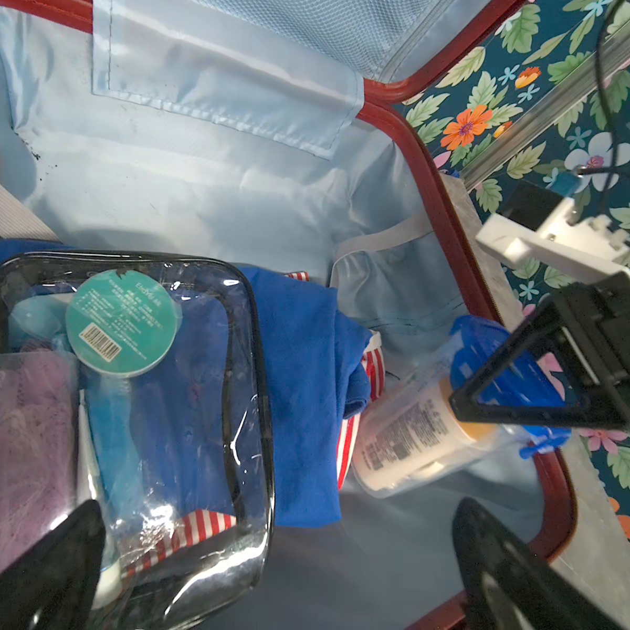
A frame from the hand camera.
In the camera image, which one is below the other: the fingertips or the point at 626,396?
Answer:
the fingertips
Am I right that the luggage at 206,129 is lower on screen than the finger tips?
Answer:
no
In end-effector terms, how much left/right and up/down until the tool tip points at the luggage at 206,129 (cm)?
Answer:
7.1 centimetres to the left; 8.8 centimetres up
